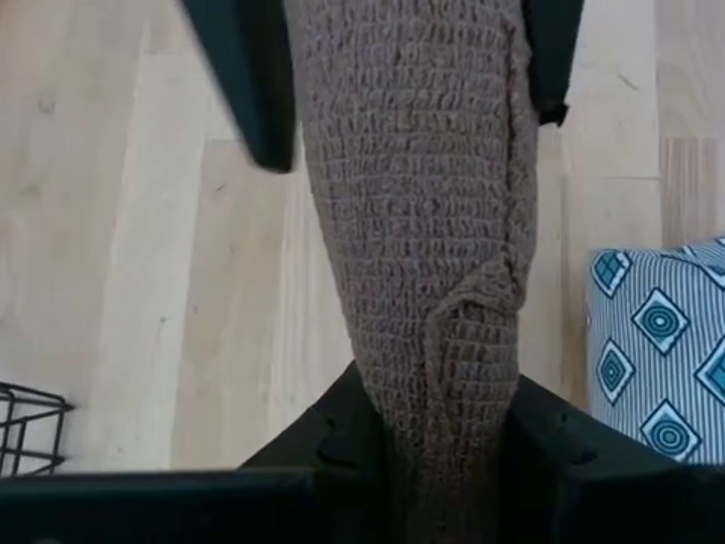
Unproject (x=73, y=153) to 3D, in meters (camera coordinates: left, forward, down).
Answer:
(0.168, 0.288, -0.069)

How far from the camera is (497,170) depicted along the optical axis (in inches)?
2.82

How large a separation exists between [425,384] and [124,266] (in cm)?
24.5

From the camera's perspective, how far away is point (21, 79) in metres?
0.301

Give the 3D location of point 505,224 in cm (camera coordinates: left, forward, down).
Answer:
(-2.1, 7.3, -0.7)

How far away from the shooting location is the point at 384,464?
0.242ft

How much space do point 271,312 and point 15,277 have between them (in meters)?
0.152

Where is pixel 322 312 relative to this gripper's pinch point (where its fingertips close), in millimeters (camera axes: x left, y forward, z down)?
(34, 146, 1)

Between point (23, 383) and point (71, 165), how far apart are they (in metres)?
0.125

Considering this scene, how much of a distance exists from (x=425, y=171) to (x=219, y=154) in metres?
0.229

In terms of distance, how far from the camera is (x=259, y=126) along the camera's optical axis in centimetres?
9.4

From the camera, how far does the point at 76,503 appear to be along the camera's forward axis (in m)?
0.034

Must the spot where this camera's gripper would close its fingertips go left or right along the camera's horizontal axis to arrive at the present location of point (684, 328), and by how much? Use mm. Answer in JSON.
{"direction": "right", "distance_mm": 109}

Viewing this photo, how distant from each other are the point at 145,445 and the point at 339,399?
0.222 meters

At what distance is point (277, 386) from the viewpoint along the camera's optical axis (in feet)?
0.827

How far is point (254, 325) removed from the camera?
258mm

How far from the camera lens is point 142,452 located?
25.6 cm

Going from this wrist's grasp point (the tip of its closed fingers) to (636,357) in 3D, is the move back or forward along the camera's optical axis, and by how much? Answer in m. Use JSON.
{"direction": "forward", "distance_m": 0.082}

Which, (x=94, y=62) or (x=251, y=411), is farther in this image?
(x=94, y=62)

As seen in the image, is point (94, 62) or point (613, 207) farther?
point (94, 62)

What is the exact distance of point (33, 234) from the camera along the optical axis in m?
0.284

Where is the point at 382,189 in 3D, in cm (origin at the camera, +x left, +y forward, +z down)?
(-0.3, 7.1, -1.2)

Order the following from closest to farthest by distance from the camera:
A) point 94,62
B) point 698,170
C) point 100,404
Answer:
point 698,170, point 100,404, point 94,62

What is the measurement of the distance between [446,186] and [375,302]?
20 mm

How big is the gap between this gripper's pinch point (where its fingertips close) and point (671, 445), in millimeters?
130

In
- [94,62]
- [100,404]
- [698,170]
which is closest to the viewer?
[698,170]

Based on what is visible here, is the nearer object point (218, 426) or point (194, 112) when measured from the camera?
point (218, 426)
